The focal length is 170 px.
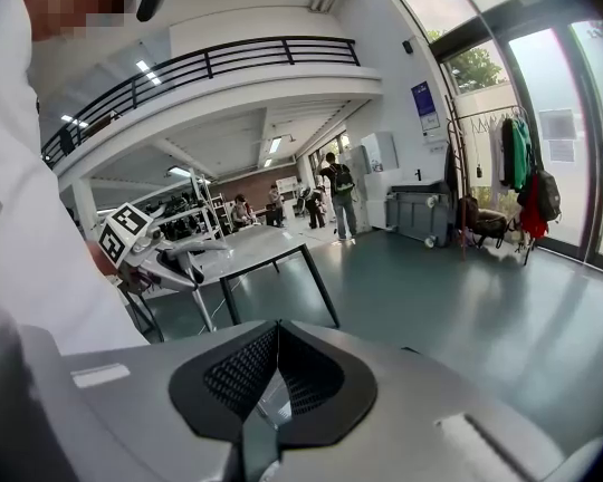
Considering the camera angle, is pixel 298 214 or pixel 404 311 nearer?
pixel 404 311

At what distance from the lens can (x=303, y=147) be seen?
4.639 m

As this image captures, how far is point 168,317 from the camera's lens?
1584 mm

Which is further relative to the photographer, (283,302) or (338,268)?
(338,268)

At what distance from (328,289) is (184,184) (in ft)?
7.359

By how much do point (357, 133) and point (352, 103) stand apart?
2.050 ft

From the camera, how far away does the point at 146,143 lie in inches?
62.07

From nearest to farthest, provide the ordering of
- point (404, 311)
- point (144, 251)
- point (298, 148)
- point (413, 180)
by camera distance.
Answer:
point (144, 251), point (404, 311), point (413, 180), point (298, 148)

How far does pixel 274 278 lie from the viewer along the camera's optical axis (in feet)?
7.030

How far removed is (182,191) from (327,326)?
114.17 inches

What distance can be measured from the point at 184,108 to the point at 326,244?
2.929 meters

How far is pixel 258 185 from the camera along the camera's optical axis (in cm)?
460.3

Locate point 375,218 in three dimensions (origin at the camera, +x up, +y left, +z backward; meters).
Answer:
(0.411, -1.347, -2.960)

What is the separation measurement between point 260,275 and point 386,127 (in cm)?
317.9

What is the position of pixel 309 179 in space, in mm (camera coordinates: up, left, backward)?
(1812, -264, -4792)

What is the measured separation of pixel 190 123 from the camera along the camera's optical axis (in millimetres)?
1656

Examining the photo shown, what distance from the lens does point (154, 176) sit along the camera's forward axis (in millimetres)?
3290

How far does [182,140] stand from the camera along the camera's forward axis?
2.387m

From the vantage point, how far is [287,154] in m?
4.547

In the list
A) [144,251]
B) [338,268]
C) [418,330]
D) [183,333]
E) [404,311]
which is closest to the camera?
[144,251]

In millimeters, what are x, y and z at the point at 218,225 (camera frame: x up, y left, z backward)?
(243, 1312, -2465)

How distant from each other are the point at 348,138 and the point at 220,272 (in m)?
3.991
